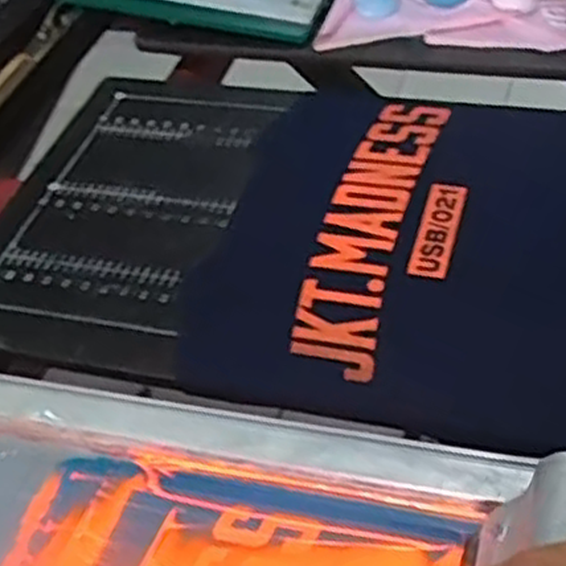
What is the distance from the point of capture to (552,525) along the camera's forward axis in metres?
0.426

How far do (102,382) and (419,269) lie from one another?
28.5cm

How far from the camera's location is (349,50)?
0.970m

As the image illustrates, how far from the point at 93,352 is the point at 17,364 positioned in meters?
0.067

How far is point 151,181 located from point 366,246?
0.856 ft

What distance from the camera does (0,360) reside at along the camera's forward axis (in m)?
0.747

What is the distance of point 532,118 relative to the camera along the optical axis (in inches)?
32.91

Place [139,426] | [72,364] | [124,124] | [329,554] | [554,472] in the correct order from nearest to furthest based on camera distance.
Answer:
[554,472]
[329,554]
[139,426]
[72,364]
[124,124]

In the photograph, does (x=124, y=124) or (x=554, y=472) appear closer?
(x=554, y=472)

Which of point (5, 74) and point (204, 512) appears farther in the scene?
point (5, 74)

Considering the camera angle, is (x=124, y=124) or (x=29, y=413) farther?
(x=124, y=124)

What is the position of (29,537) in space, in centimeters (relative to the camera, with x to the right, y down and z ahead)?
(-17.6, 17.8, 61.3)

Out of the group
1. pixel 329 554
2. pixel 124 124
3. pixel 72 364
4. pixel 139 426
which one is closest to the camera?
pixel 329 554

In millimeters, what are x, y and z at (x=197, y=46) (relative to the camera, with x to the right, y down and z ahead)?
(-104, -288, 1035)

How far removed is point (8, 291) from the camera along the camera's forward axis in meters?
0.794

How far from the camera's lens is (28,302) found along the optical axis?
2.565ft

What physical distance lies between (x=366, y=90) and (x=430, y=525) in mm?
557

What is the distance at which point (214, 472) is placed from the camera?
2.039ft

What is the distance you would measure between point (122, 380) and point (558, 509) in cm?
39.4

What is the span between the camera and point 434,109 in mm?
875

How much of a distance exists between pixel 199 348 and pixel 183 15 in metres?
0.492

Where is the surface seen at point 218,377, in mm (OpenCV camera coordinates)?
(-52, 77, 697)

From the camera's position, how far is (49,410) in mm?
649
